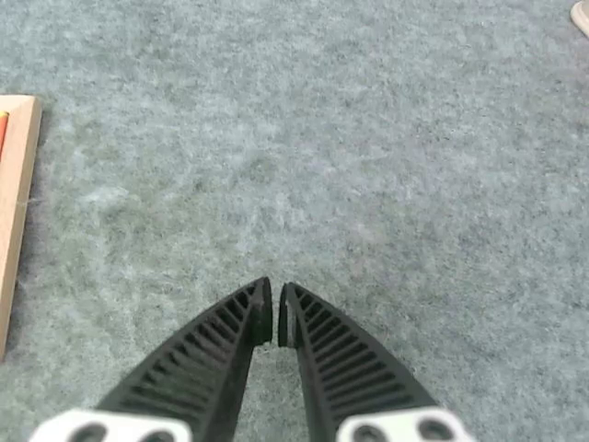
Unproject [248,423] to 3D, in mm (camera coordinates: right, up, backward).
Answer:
(-15, -76, -154)

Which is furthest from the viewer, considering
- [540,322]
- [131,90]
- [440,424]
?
[131,90]

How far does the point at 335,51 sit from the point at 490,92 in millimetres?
91

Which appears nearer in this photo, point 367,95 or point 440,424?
point 440,424

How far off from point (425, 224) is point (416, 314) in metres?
0.04

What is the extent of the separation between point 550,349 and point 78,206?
8.35 inches

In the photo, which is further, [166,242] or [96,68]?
[96,68]

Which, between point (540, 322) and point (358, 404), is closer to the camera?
point (358, 404)

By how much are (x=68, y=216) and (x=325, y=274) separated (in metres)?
0.11

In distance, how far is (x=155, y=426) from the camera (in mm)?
73

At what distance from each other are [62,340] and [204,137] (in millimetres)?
106

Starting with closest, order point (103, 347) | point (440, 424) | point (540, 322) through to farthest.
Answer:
point (440, 424) < point (103, 347) < point (540, 322)

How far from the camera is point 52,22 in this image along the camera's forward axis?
22.1 centimetres

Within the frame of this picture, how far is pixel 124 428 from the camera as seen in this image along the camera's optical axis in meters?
0.07

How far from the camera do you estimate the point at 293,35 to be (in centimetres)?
24.0

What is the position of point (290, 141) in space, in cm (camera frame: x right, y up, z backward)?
(0.0, 3.7, -20.9)

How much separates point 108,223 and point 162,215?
2.2 cm

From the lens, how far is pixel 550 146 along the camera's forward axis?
227 mm

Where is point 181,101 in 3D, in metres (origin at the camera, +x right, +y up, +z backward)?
(-0.054, 0.057, -0.210)

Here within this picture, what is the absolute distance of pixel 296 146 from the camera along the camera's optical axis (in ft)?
0.68

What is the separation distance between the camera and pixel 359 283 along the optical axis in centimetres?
18.2

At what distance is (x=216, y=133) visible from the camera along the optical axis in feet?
0.67

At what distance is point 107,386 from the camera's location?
15.4 centimetres
